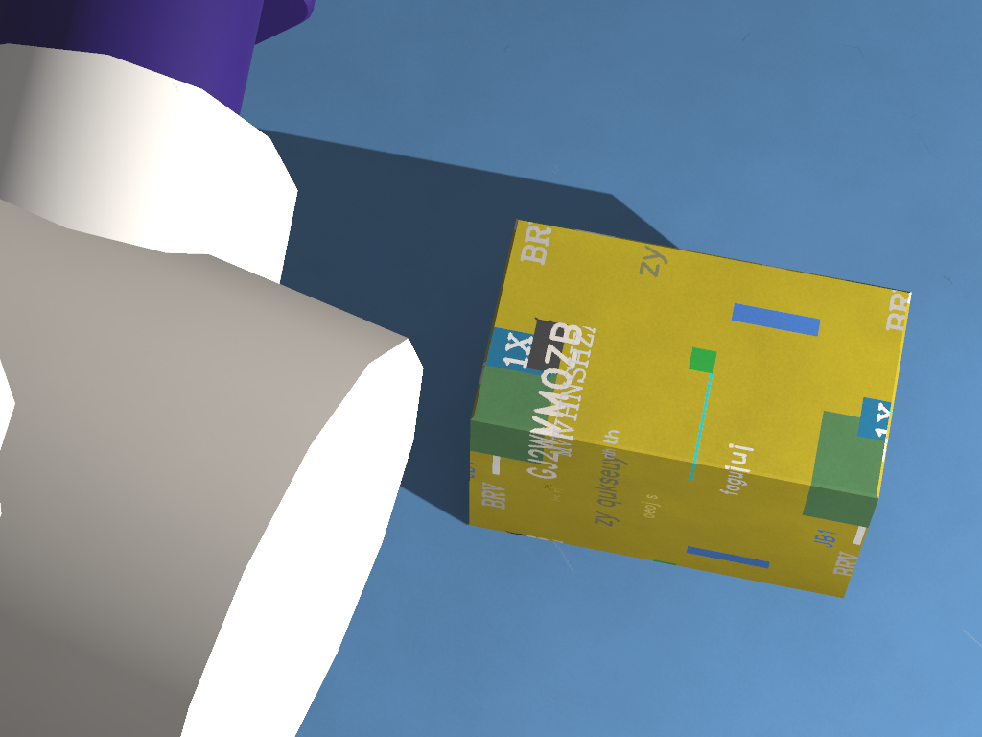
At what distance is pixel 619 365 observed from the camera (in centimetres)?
81.8

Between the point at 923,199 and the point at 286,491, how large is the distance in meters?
0.506

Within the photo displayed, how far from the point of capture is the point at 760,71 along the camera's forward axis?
95.5 centimetres

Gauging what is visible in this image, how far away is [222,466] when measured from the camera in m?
0.468

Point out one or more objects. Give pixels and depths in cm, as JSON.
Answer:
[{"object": "box", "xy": [685, 407], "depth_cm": 81.3}]

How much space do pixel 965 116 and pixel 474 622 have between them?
0.792ft

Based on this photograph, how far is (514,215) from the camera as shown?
0.931m

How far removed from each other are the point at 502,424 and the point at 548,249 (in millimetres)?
57

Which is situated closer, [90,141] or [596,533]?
[90,141]

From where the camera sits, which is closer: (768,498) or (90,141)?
(90,141)

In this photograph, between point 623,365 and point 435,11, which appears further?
point 435,11

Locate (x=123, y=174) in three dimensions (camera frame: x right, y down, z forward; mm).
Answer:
(-66, -35, 510)

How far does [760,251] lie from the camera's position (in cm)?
92.6

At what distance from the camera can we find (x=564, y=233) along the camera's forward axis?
2.742 ft

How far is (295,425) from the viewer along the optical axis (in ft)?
1.551

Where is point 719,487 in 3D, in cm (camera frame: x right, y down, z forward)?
(6.6, 3.4, 81.8)

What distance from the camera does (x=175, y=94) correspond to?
0.521 meters

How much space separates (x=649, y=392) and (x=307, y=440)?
13.87 inches
